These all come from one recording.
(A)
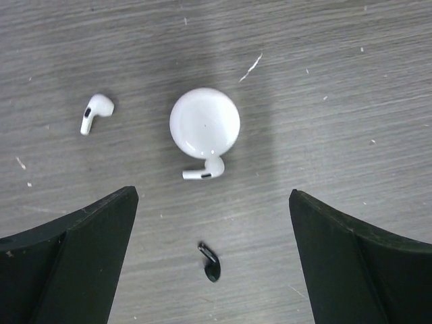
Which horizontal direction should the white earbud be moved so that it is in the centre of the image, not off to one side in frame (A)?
Right.
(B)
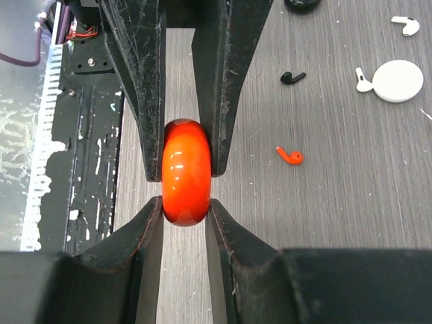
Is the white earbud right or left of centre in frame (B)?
Right.
